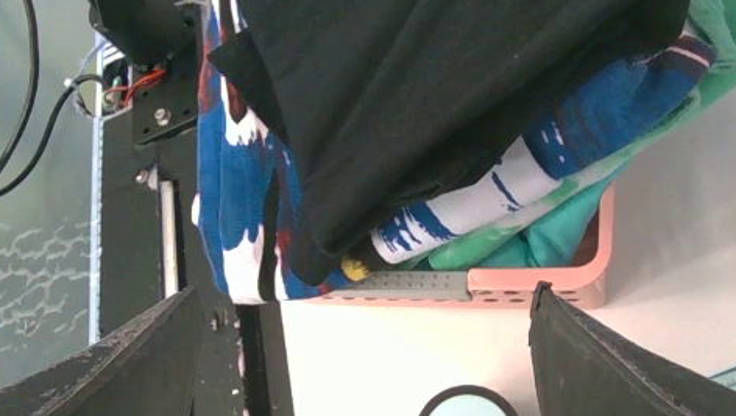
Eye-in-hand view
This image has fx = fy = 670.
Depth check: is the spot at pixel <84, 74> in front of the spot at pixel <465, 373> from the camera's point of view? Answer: no
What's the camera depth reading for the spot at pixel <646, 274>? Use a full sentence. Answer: The distance between the lens and the spot at pixel <646, 274> is 37.2 cm.
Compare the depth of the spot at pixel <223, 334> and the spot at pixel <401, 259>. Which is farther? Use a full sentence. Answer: Of the pair the spot at pixel <223, 334> and the spot at pixel <401, 259>, the one farther out is the spot at pixel <223, 334>.
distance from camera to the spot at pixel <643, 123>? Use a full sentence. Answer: In this image, the depth of the spot at pixel <643, 123> is roughly 25.7 cm.
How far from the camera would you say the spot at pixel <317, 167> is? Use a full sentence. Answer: The depth of the spot at pixel <317, 167> is 28.7 cm.
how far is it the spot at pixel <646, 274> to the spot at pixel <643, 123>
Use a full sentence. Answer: The distance separating the spot at pixel <646, 274> and the spot at pixel <643, 123> is roughly 14.3 cm.
